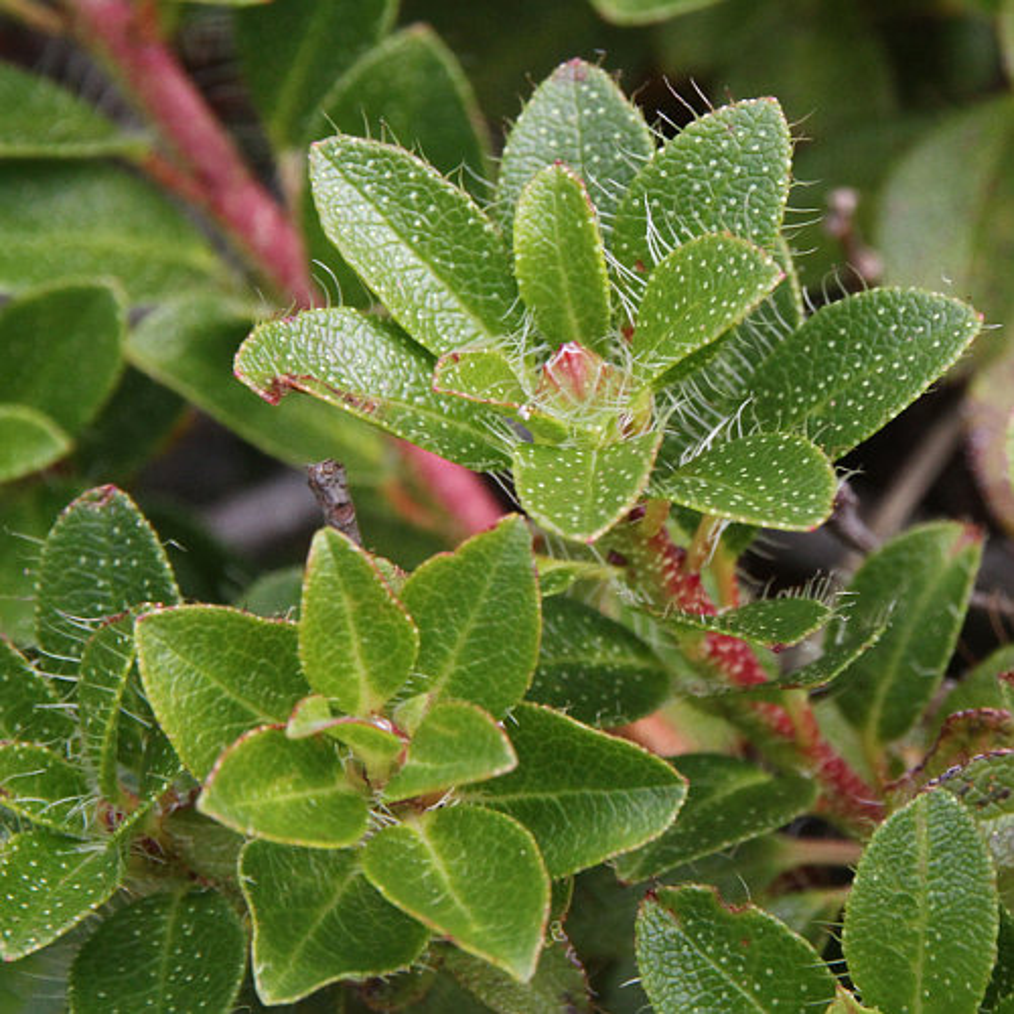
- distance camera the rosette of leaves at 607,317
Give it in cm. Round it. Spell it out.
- fourteen centimetres
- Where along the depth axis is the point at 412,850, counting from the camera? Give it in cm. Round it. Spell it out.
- thirteen centimetres
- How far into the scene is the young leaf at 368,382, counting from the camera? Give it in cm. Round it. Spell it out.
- fourteen centimetres
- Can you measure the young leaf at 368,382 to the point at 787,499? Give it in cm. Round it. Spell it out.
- three centimetres
